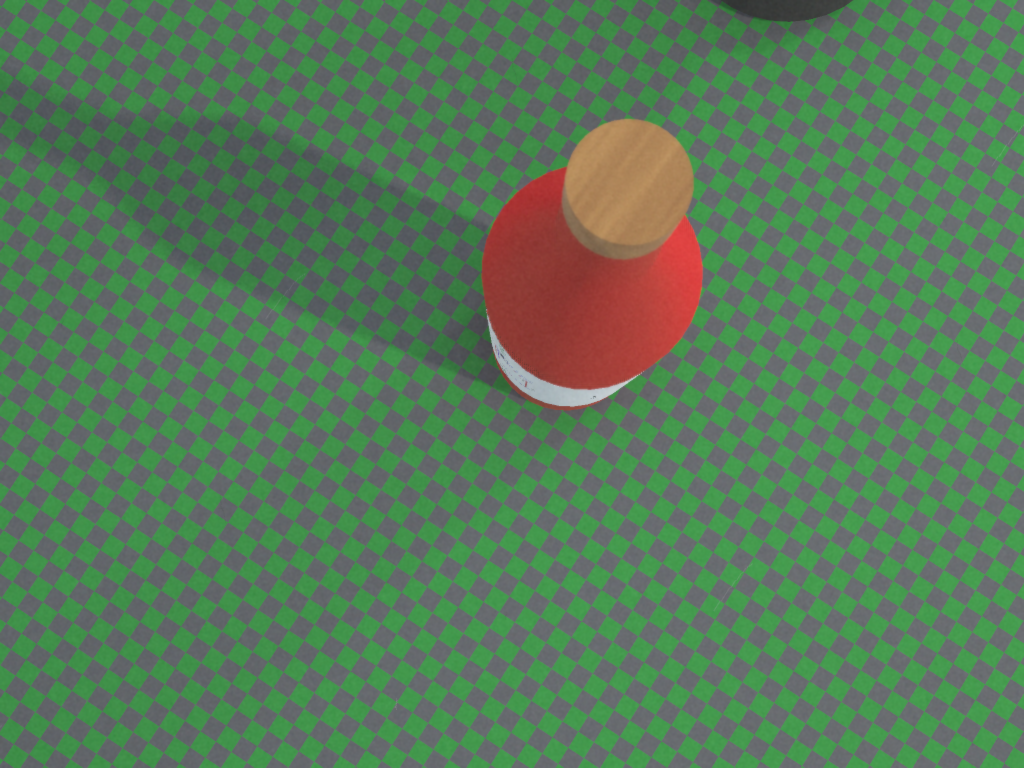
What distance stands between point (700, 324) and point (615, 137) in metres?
0.310

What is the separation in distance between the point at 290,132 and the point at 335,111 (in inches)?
1.03

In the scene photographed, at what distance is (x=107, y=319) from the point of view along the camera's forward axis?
1.787ft

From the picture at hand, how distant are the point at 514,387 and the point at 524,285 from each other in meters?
0.199

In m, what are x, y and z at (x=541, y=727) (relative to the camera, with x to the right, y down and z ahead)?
(0.015, 0.174, 0.529)

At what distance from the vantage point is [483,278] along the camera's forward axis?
357mm

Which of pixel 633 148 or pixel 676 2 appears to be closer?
pixel 633 148

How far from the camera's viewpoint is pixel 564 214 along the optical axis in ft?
0.851

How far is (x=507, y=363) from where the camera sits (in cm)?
43.4

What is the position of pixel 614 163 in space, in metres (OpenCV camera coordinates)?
(0.024, -0.052, 0.244)

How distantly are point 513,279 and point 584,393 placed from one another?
89 mm

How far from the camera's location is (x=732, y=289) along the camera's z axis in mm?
546

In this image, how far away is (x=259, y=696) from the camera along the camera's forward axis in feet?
1.738

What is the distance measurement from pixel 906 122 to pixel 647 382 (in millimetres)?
196

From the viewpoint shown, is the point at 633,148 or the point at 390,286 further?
the point at 390,286

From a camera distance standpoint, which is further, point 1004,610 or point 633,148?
point 1004,610

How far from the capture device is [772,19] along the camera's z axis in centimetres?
55.1

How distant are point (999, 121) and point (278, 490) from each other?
0.426 meters

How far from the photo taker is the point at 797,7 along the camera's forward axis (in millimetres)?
535

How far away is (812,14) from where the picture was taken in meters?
0.546

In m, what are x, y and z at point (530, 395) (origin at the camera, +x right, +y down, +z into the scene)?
(0.009, 0.005, 0.498)
